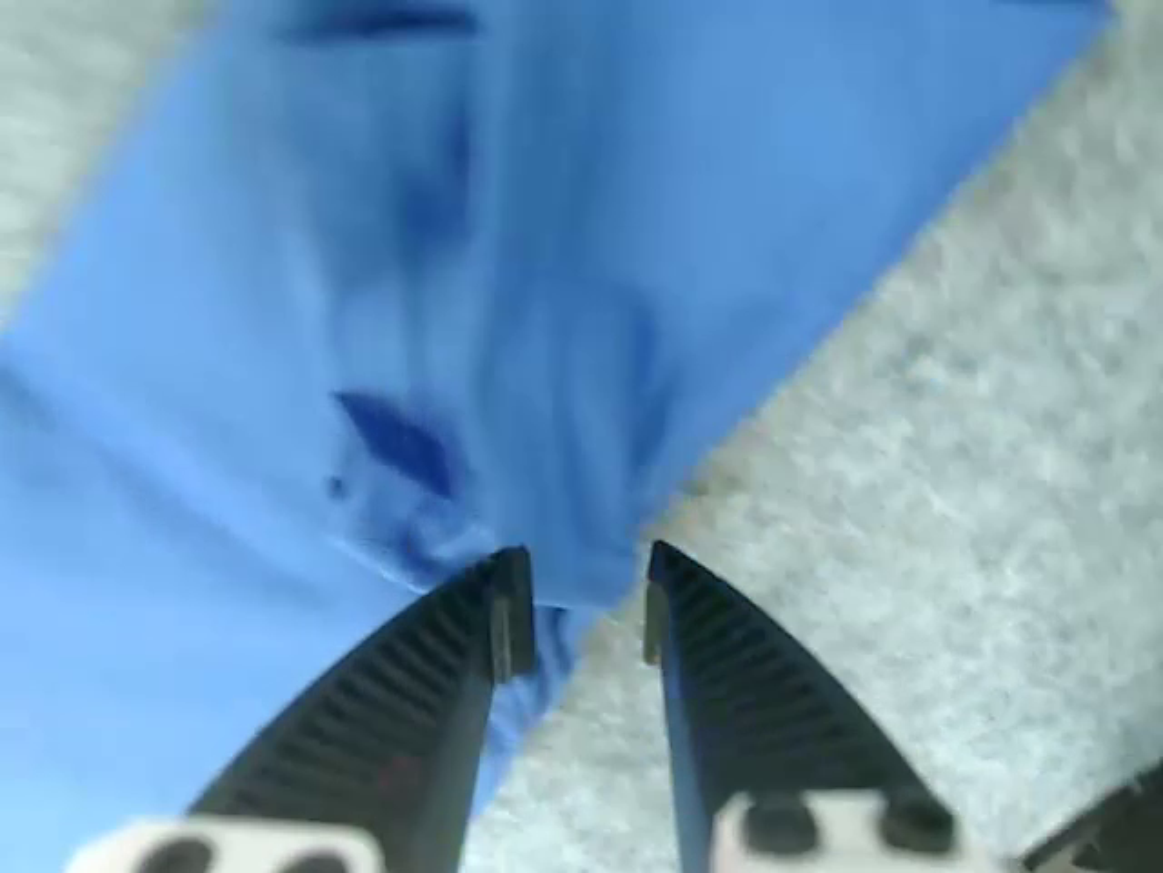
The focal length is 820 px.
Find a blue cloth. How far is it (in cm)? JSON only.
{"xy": [418, 286], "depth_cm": 15.6}
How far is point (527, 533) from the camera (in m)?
0.175
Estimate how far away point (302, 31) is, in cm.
13.9
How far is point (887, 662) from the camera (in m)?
0.210
